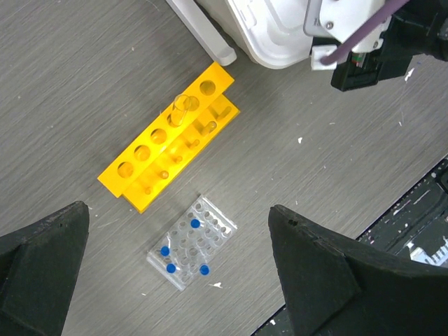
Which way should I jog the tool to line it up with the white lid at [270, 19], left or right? Should be right.
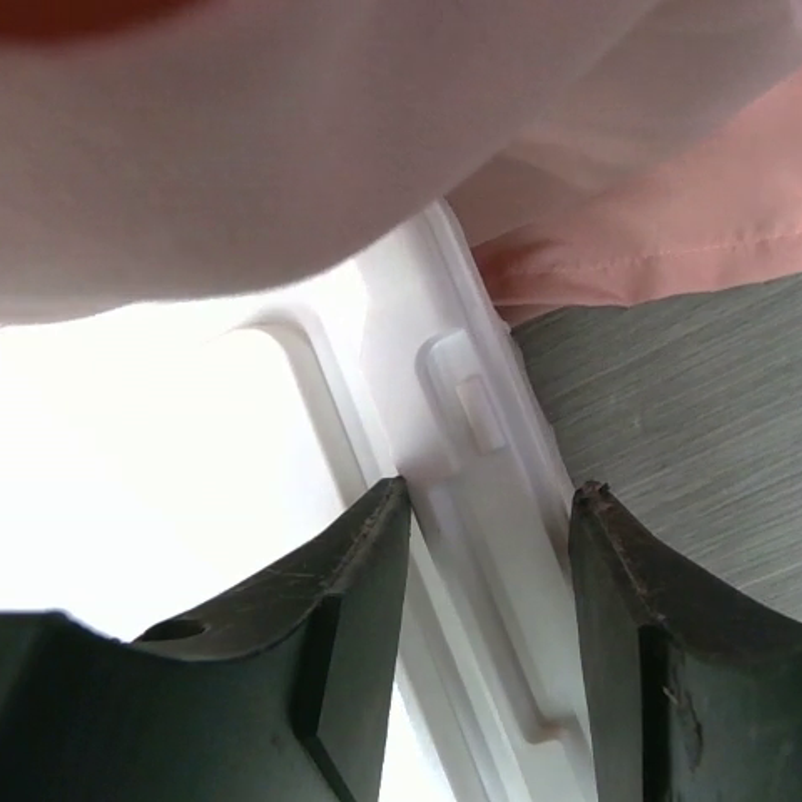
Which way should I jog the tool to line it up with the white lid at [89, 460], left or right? Should be left.
